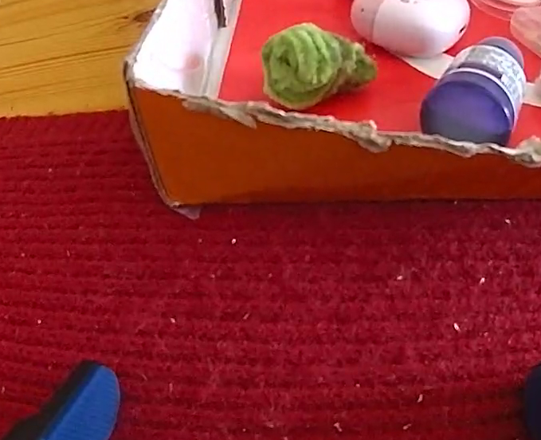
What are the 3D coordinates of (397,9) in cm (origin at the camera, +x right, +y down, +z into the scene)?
(4.7, -8.1, 16.9)

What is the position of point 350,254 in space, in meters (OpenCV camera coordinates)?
(0.020, 0.009, 0.124)

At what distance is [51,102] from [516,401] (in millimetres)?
196

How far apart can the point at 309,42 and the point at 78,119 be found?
91 millimetres

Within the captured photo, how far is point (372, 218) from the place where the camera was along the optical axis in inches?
5.14

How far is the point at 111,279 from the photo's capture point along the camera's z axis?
12.5 cm

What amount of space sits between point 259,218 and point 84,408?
68mm

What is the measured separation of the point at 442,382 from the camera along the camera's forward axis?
0.10 m

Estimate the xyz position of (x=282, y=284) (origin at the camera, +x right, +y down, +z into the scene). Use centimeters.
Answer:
(0.3, 1.6, 12.0)

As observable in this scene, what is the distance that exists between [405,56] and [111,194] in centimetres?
12.2

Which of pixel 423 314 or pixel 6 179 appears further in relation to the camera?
pixel 6 179

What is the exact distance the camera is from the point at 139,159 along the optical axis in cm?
15.4

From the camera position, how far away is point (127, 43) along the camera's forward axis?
0.22 metres

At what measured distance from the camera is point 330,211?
0.13 meters

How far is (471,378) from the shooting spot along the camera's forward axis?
0.10 meters

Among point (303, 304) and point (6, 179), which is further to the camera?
point (6, 179)

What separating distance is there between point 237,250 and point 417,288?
4.7cm

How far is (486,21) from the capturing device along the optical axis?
0.20 m

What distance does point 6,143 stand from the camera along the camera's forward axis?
0.17m

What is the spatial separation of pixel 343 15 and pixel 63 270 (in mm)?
159
